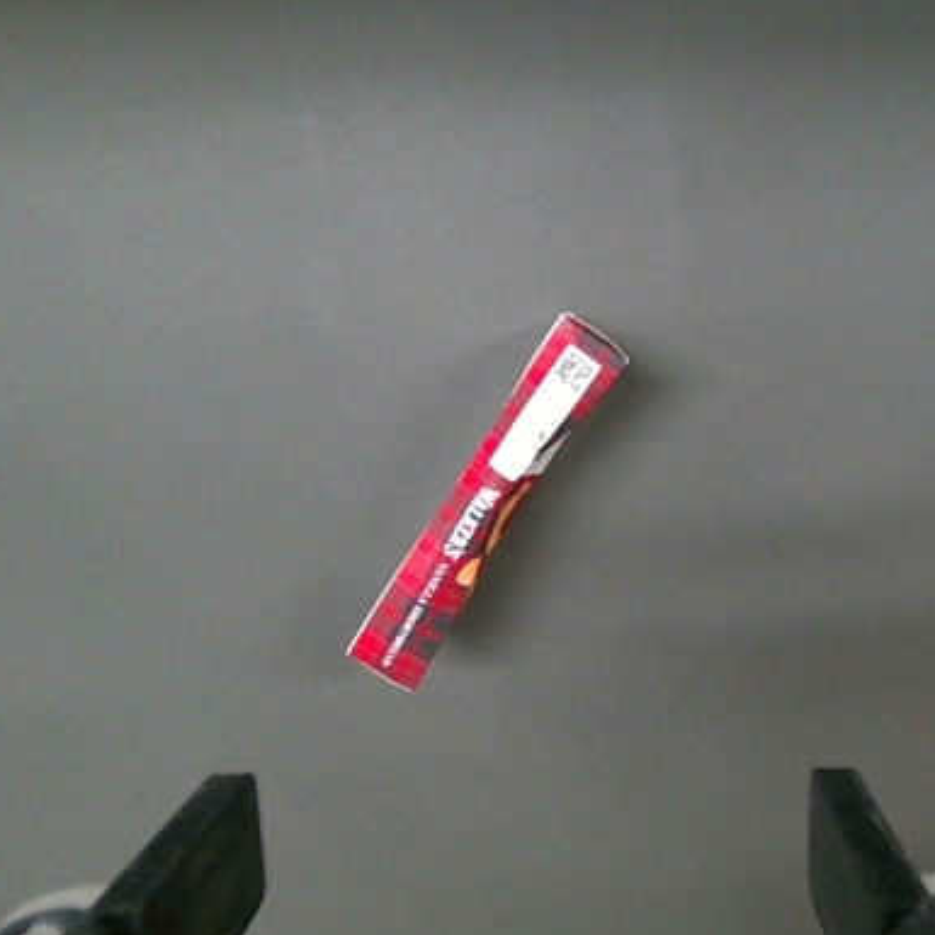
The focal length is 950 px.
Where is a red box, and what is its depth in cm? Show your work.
Pixel: (489, 506)
Opposite edges: (375, 674), (599, 330)
Size in pixels = √((599 - 375)² + (674 - 330)²) = 411 px
Physical size ≈ 22.0 cm
Depth = focal length × physical size / size in pixels = 950 × 22.0 / 411 = 50.9 cm
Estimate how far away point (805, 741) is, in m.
0.605
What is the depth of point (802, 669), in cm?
59.6
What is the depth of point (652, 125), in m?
0.541
